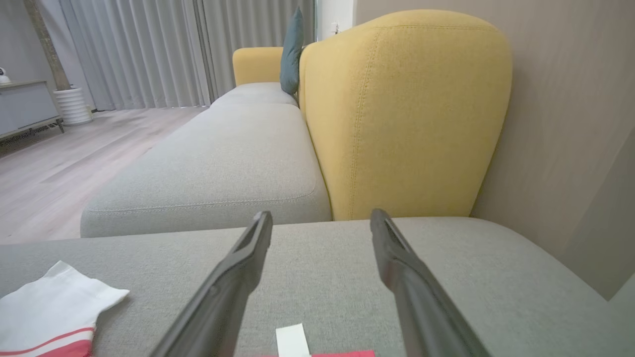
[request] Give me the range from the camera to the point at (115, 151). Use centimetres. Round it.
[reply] 179
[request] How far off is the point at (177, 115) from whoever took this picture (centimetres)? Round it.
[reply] 284
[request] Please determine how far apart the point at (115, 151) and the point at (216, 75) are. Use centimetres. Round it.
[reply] 189
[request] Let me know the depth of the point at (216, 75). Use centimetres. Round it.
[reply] 318
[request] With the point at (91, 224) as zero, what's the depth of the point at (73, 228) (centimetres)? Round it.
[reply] 49
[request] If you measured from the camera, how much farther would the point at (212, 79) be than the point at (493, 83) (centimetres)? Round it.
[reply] 280
